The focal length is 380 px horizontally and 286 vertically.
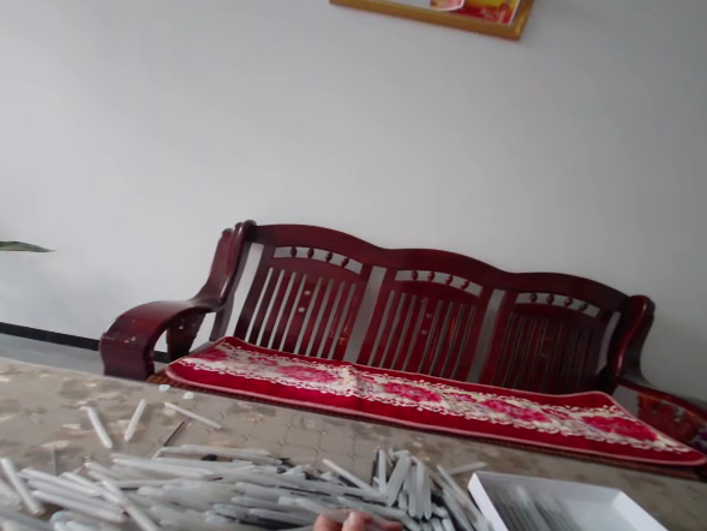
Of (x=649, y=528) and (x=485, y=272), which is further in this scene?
(x=485, y=272)

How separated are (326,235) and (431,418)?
0.96 meters

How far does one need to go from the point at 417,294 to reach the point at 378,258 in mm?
245

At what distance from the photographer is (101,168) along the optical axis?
1547 mm

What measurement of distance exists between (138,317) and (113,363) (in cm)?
16.5

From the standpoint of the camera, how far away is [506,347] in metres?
1.49

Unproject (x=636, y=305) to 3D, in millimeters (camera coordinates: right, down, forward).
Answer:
(1117, 213, 1475)

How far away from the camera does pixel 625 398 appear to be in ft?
4.58

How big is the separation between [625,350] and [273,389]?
1.42m

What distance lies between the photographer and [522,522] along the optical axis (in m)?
0.44

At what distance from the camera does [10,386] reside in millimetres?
590

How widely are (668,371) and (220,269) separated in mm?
1865

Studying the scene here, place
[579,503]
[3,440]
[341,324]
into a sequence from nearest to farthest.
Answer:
1. [3,440]
2. [579,503]
3. [341,324]

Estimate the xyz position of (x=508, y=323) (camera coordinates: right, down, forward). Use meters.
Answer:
(0.634, 0.315, 1.517)

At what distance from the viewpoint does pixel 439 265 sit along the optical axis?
1.52 metres

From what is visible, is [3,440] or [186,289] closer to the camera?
[3,440]

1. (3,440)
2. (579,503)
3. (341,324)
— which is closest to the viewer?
(3,440)

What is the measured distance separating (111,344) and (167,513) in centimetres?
72.3

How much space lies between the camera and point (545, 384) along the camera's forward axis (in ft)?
4.82

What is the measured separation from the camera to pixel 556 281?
155.2 centimetres

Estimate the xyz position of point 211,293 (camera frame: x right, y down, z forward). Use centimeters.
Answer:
(-55.6, 14.9, 147.5)

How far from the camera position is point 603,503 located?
19.76 inches

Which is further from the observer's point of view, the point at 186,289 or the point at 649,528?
the point at 186,289
